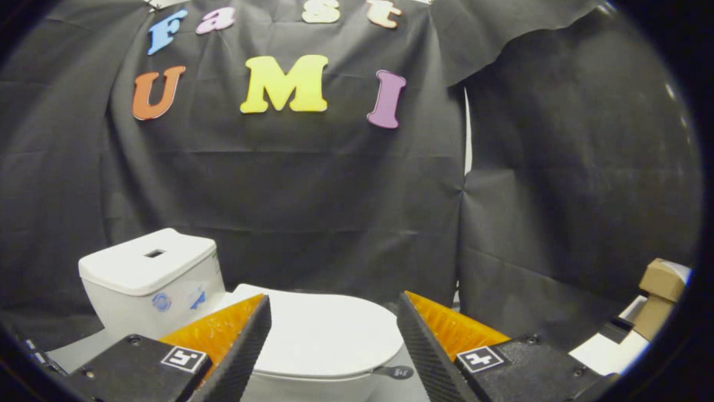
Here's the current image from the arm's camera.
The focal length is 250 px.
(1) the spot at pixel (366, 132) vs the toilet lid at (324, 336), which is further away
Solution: The spot at pixel (366, 132).
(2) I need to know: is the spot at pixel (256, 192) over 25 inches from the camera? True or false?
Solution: True.
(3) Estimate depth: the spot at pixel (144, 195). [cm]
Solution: 98 centimeters.
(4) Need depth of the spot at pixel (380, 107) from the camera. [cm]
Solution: 105 centimeters.
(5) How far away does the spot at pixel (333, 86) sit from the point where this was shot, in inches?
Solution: 40 inches.
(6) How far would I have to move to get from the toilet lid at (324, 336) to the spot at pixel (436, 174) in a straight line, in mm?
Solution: 897 millimeters.
